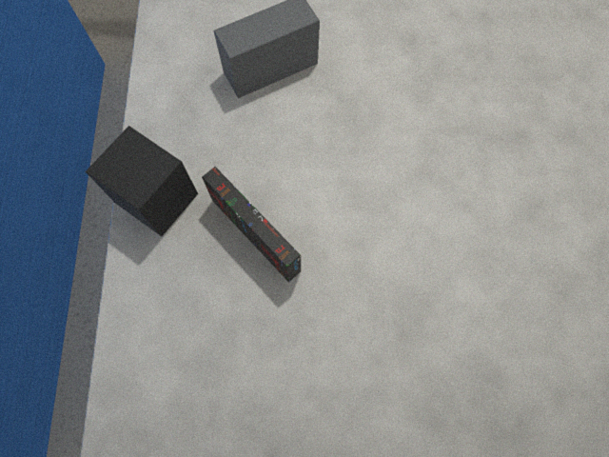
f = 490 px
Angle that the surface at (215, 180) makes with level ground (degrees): 1°
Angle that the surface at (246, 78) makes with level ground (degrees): 90°
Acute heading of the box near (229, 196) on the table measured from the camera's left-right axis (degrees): 47°
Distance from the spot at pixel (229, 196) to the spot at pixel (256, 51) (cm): 18.7 centimetres
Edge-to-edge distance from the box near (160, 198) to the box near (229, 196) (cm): 2.0 centimetres
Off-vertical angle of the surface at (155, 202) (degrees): 0°
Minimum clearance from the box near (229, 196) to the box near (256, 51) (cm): 13.3 centimetres
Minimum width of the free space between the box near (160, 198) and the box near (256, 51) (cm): 13.6 centimetres
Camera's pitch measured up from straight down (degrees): 19°
